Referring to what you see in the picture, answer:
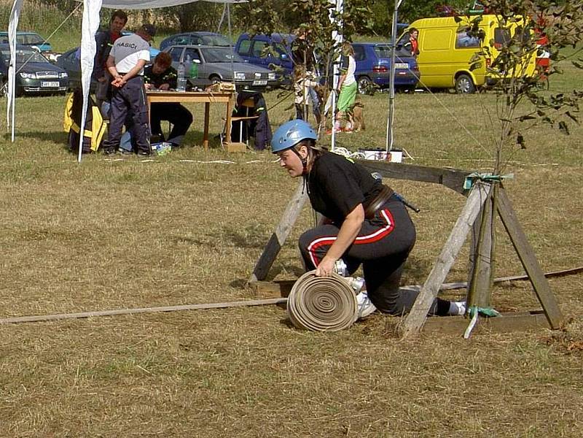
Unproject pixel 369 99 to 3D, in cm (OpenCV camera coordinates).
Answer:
(193, -296, 2417)

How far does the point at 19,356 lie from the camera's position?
5.48 metres

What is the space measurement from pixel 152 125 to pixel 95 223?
5537 millimetres

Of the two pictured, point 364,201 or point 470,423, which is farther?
point 364,201

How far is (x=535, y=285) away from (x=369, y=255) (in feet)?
3.30

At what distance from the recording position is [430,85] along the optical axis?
28062mm

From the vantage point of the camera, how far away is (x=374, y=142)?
16094 mm

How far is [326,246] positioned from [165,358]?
4.10 feet

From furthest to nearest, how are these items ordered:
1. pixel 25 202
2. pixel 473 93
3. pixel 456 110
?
1. pixel 473 93
2. pixel 456 110
3. pixel 25 202

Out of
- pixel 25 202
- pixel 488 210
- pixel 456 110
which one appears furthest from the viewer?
pixel 456 110

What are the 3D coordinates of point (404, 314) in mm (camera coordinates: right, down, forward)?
(722, 606, 6207)

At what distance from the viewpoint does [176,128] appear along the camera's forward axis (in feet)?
48.0

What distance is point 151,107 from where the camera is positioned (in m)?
14.7

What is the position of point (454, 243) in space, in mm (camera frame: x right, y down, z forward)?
(946, 142, 5660)

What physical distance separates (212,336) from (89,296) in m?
1.39

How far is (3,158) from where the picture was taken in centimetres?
1345

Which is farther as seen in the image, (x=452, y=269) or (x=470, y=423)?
(x=452, y=269)

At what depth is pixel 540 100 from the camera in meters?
6.05

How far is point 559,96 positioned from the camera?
6102 mm

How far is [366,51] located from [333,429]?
23.1 meters

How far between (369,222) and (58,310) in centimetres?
220

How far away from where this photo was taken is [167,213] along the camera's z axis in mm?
10031

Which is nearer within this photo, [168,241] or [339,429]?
[339,429]
